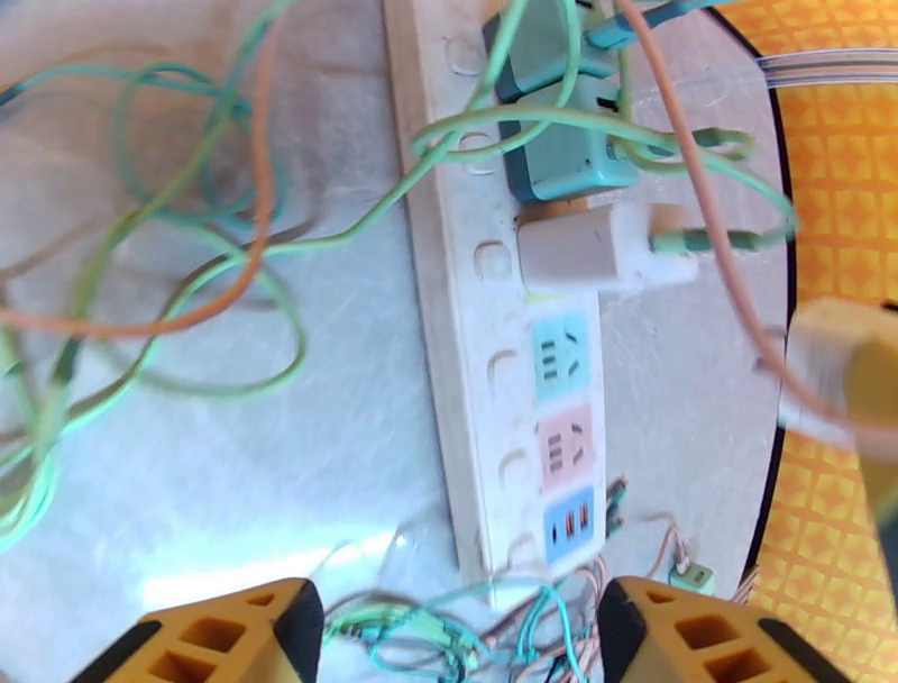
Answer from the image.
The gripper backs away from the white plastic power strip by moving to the left.
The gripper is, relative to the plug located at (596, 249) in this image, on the left.
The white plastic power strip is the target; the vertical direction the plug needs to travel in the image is down.
